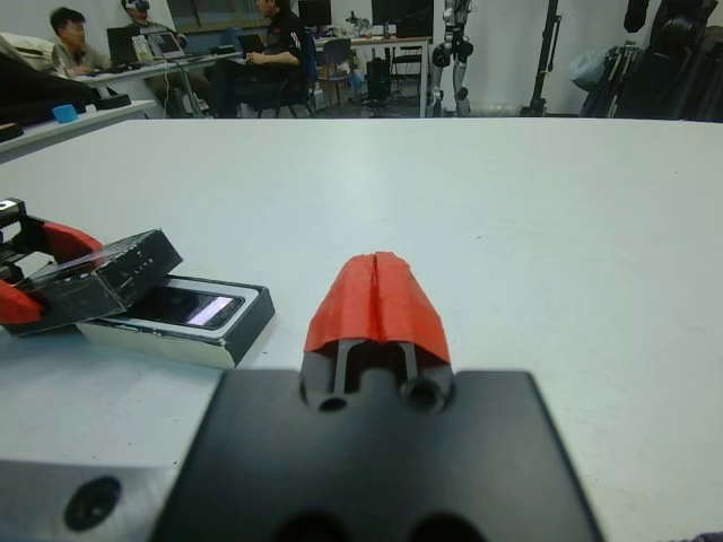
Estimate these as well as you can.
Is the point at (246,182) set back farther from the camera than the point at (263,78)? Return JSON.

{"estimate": false}

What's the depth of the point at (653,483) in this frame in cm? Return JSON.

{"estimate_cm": 12.2}

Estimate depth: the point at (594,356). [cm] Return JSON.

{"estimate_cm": 17.3}

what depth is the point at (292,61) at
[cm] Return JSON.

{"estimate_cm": 218.2}

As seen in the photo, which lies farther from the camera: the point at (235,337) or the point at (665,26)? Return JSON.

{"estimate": "point at (665,26)"}

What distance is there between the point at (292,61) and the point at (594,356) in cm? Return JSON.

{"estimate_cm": 260.8}

